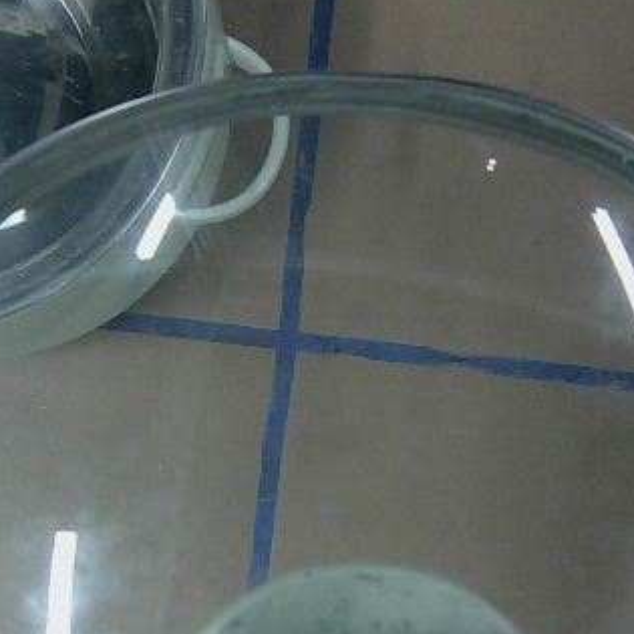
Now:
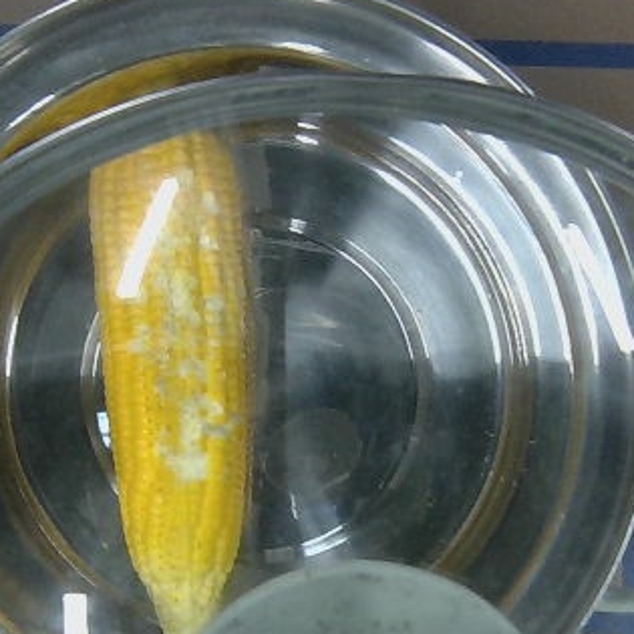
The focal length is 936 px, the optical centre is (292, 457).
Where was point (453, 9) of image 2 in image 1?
out of view
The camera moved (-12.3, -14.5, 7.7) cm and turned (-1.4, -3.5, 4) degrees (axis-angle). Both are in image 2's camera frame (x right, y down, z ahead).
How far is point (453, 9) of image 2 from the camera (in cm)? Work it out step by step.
Match in image 1: out of view, so can't triangulate
Depth ≈ 38.0 cm
